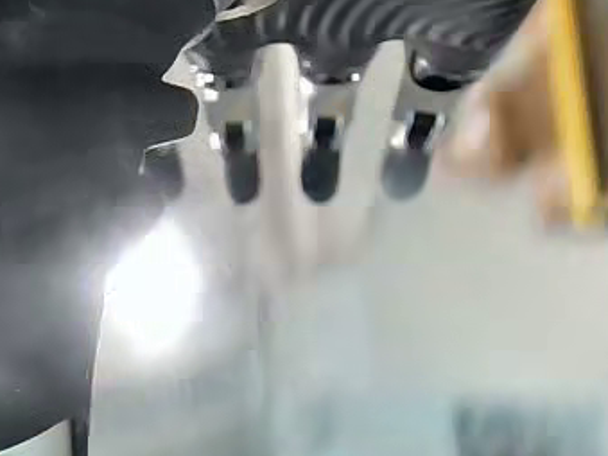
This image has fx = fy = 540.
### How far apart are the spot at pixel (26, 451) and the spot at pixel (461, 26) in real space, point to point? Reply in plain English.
That's roughly 10.6 cm.

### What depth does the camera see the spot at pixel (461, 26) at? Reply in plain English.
Estimated at 10.7 cm.

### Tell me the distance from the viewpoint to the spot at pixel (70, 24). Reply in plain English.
The spot at pixel (70, 24) sits about 4.9 cm away.

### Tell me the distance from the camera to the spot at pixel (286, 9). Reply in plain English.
The camera is 10.3 cm from the spot at pixel (286, 9).

